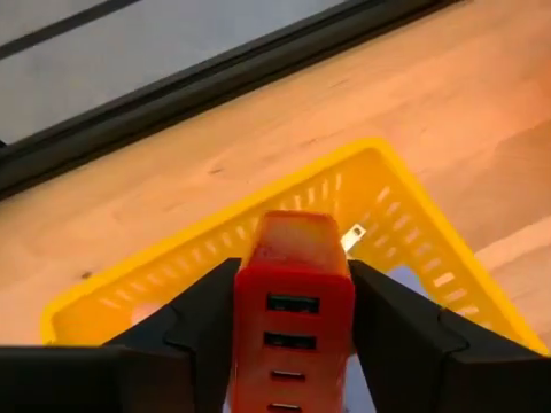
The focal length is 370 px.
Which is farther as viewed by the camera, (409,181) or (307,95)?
(307,95)

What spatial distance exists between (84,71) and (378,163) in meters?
1.473

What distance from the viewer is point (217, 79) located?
225mm

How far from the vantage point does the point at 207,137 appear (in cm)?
22.5

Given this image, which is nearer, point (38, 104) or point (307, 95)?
point (307, 95)

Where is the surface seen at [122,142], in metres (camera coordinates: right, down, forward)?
(-0.094, -0.039, 0.223)

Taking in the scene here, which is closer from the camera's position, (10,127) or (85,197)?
(85,197)

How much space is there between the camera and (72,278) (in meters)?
0.197

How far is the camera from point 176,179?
0.216 meters

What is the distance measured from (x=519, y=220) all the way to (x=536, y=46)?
11.9 cm

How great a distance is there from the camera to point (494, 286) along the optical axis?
134 mm

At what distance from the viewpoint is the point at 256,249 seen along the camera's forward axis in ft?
0.292

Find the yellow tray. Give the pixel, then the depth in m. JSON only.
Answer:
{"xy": [408, 230], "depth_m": 0.159}

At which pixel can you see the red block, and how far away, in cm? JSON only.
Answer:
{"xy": [292, 301], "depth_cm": 7.7}

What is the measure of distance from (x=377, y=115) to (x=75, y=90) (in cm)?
138.1

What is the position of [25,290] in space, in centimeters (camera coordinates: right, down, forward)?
(-13.7, 4.6, 19.5)

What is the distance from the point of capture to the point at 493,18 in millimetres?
248

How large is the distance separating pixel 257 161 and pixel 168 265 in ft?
0.302

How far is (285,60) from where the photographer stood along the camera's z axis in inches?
9.17
